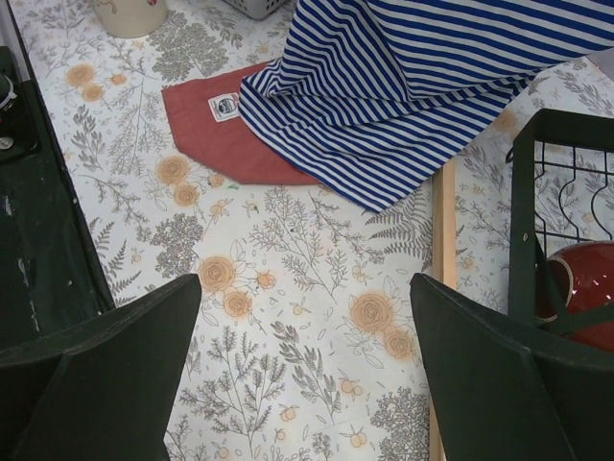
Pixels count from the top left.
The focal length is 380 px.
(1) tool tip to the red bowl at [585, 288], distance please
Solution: ~0.278m.
